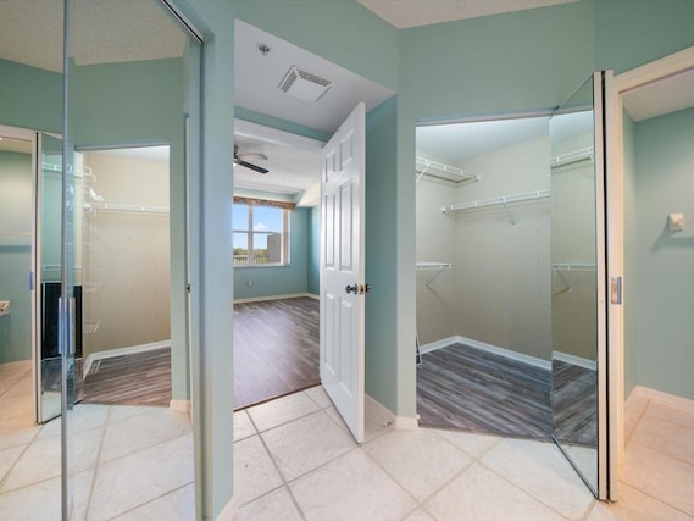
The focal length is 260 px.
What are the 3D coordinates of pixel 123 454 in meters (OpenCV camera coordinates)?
(-1.07, 0.93, 1.30)

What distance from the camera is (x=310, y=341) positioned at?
3612 millimetres

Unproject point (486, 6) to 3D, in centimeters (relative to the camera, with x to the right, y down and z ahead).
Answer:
(84, -152, 154)

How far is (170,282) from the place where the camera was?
52.9 inches

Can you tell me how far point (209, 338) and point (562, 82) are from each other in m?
2.34

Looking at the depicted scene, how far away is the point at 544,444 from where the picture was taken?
62.5 inches

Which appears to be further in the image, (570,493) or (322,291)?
(322,291)

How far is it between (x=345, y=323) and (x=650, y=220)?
2516mm

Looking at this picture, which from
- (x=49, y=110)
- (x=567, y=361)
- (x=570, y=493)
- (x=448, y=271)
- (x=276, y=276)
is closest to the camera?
(x=49, y=110)

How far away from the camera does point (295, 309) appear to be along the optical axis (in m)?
5.58

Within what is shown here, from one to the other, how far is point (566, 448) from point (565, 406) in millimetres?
235

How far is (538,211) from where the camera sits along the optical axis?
2.68 metres

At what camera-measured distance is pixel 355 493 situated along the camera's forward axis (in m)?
1.28

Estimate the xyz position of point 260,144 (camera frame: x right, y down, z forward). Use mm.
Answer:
(-1140, -1547, 3522)

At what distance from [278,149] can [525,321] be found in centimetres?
374

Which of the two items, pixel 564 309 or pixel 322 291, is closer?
pixel 564 309

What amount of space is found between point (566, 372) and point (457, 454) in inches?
34.2

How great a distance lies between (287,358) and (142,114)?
256 cm

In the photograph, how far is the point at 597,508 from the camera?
1.17m

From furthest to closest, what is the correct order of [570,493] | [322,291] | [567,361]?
[322,291]
[567,361]
[570,493]

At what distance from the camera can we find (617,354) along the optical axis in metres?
1.17

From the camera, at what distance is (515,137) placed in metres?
2.64

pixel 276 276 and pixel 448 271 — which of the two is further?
pixel 276 276
